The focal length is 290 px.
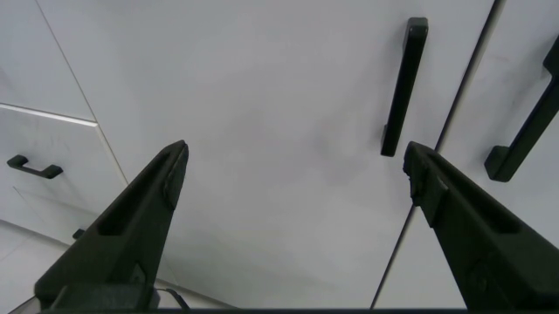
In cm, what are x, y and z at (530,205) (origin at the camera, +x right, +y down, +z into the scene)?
(19.2, 3.7, 21.7)

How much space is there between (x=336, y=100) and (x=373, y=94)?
27 mm

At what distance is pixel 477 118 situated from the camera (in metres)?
0.192

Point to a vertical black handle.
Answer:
(403,88)

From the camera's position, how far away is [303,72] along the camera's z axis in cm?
21.2

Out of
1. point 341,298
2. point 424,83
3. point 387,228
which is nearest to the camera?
point 424,83

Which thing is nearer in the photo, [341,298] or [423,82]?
[423,82]

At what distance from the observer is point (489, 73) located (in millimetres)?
174

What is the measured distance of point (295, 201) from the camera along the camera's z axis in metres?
0.298

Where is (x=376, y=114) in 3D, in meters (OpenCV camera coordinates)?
(0.073, -0.031, 0.213)

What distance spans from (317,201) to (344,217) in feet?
0.106

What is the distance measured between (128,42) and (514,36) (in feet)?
0.943

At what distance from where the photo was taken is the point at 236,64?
0.739ft

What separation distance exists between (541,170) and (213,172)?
0.920 ft

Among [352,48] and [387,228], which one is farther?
[387,228]

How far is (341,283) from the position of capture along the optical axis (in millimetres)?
363

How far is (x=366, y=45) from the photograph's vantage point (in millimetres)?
187

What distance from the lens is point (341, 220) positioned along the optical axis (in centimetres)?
29.2
